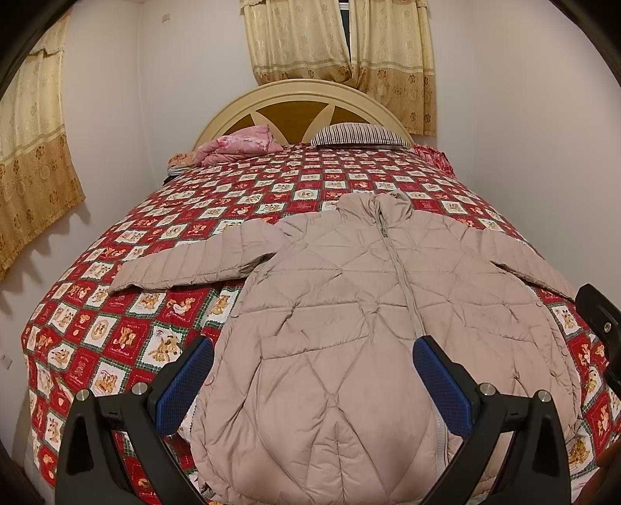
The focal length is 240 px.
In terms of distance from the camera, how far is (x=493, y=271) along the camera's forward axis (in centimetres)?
34.9

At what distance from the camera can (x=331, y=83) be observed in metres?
1.401

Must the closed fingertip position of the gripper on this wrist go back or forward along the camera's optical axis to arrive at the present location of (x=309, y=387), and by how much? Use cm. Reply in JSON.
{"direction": "forward", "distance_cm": 8.5}

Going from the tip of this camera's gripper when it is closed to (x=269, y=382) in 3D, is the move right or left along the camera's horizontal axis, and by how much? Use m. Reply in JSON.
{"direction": "left", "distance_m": 0.044}

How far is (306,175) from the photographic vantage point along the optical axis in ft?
3.003

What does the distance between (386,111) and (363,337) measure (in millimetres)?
1855

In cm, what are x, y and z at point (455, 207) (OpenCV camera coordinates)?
(44.6, -19.1, 64.1)

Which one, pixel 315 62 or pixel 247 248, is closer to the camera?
pixel 247 248

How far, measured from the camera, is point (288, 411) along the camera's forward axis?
19.5 centimetres

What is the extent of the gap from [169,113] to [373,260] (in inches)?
89.49

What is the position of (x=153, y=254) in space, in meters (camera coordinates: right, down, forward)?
(-0.386, -0.033, 0.484)

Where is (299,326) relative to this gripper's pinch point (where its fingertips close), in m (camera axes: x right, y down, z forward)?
(-0.017, 0.037, 0.156)

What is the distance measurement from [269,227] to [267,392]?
347 mm

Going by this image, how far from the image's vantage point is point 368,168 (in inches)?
39.68

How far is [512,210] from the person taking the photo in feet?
4.249

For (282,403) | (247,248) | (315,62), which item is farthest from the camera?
(315,62)

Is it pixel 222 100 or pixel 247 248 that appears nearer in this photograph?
pixel 247 248

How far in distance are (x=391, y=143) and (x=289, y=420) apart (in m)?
1.579

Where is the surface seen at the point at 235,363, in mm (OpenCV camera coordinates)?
(-87, 107, 243)

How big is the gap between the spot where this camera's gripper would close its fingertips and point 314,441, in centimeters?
12.3

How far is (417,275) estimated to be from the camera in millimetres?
363

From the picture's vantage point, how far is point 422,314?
0.291 metres

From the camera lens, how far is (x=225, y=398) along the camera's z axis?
211 mm

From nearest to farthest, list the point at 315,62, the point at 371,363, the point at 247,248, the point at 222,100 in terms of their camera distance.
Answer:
1. the point at 371,363
2. the point at 247,248
3. the point at 315,62
4. the point at 222,100

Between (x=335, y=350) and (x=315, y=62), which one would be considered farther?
(x=315, y=62)

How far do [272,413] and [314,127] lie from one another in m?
1.878

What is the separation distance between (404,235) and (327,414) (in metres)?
0.402
